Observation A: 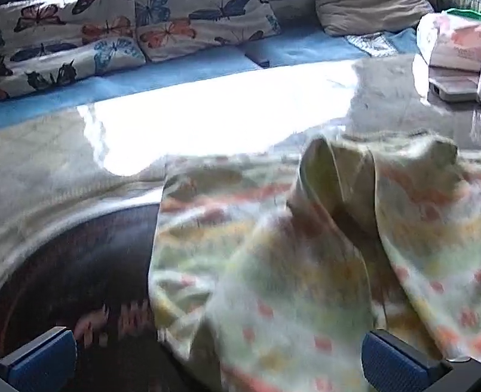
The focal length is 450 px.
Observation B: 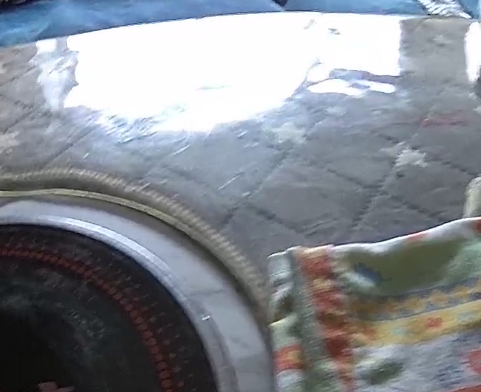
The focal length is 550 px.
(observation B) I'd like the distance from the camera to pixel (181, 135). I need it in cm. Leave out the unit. 32.8
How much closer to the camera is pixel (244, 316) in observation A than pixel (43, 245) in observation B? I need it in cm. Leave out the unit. 5.9
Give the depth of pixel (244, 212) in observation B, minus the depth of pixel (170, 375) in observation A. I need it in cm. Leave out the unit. 5.7
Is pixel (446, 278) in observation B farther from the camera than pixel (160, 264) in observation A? no
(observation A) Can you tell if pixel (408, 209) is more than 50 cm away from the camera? no
